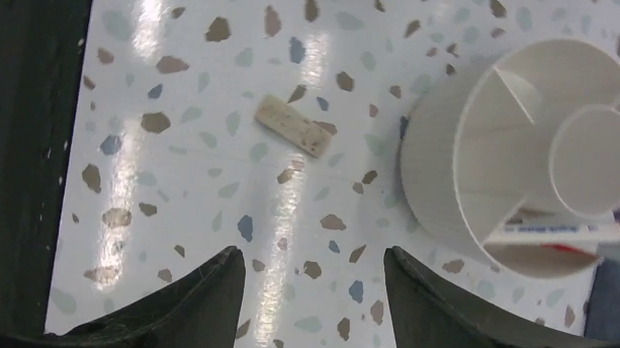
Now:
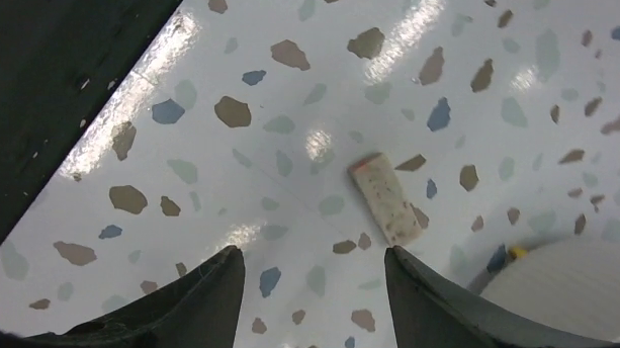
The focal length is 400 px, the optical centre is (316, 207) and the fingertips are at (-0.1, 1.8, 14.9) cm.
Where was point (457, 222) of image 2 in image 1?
[356, 116]
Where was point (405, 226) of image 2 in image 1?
[315, 136]
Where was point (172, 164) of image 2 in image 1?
[133, 178]
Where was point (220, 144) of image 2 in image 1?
[159, 147]
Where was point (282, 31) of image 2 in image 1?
[158, 52]
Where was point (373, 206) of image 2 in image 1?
[284, 133]
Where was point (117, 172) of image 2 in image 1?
[100, 202]
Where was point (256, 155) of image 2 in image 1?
[186, 142]
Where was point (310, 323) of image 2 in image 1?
[294, 245]
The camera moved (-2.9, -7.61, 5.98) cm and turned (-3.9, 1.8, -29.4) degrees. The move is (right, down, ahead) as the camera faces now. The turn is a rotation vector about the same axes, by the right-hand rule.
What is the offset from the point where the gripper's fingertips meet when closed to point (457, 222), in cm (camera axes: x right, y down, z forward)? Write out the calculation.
Match in image 1: (356, 116)
Lens distortion: small
Corrected for the turn = (356, 116) rotated by (3.9, -1.8, 29.4) degrees = (391, 117)
Parallax in y = 117 − 222 = -105 px
Pixels from centre = 117 − 207 = -90 px
Depth = (focal length × move down − pixels from centre × move ahead) / parallax = (400 × (-7.61) − (-90) × 5.98) / (-105) = (-3044 − (-538.2)) / (-105) = -2505.8 / (-105) = 23.9 cm
Right of the camera = (x − centre x) × depth / focal length = (457 − 316) × 23.9 / 400 = 8.4 cm
Down from the camera = (y − centre y) × depth / focal length = (222 − 207) × 23.9 / 400 = 0.9 cm
From the fingertips = (right, down, depth) − fingertips = (8.4, 0.9, 23.9) − (-0.1, 1.8, 14.9) = (8.5, -0.9, 9.0) cm
If I closed now, would that point be between the fingertips? no
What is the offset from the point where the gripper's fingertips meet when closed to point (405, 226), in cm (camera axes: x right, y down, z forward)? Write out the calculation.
Match in image 1: (315, 136)
Lens distortion: small
Corrected for the turn = (315, 136) rotated by (3.9, -1.8, 29.4) degrees = (345, 114)
Parallax in y = 114 − 226 = -112 px
Pixels from centre = 114 − 207 = -93 px
Depth = (focal length × move down − pixels from centre × move ahead) / parallax = (400 × (-7.61) − (-93) × 5.98) / (-112) = (-3044 − (-556.14)) / (-112) = -2487.86 / (-112) = 22.2 cm
Right of the camera = (x − centre x) × depth / focal length = (405 − 316) × 22.2 / 400 = 4.9 cm
Down from the camera = (y − centre y) × depth / focal length = (226 − 207) × 22.2 / 400 = 1.1 cm
From the fingertips = (right, down, depth) − fingertips = (4.9, 1.1, 22.2) − (-0.1, 1.8, 14.9) = (5.0, -0.7, 7.3) cm
If I closed now, would that point be between the fingertips? no
